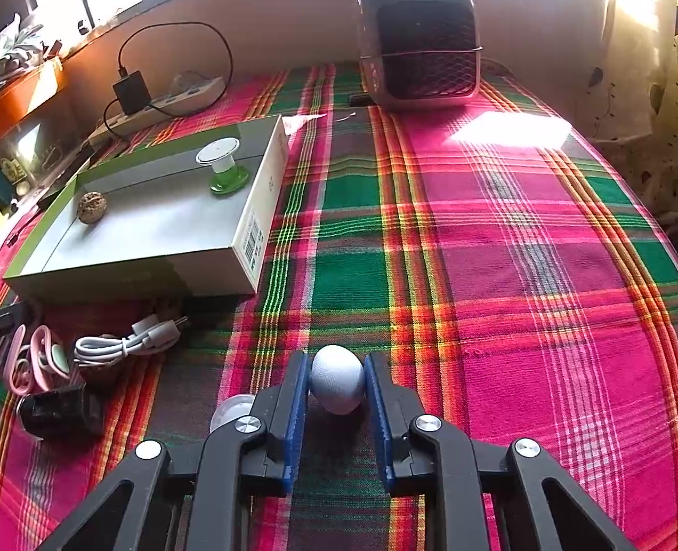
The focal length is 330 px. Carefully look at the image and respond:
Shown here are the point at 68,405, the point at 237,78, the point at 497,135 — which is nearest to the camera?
the point at 68,405

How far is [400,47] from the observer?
23.6 centimetres

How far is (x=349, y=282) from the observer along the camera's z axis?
0.16 meters

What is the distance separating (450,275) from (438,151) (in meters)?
0.13

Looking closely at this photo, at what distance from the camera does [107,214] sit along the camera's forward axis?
0.822 ft

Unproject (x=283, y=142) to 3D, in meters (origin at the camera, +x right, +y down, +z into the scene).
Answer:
(-0.042, -0.102, 0.235)

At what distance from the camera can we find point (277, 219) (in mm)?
205

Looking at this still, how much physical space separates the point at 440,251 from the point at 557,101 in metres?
0.55

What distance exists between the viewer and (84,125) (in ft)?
1.66

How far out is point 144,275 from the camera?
0.15 meters

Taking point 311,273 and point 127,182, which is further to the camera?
point 127,182

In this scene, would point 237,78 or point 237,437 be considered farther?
point 237,78

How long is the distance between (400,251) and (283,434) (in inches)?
4.81

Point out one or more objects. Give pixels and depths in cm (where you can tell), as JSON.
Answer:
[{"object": "plaid cloth", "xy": [495, 252], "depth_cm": 16.5}, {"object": "white egg", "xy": [337, 385], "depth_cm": 11.0}, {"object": "black block", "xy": [61, 409]}, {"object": "white cable", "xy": [128, 343]}]

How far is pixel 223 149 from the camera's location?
213 millimetres

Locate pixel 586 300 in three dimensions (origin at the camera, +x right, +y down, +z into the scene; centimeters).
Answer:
(13.0, 1.2, 13.7)

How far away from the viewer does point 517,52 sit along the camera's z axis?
399 millimetres

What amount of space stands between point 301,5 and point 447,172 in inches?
16.11
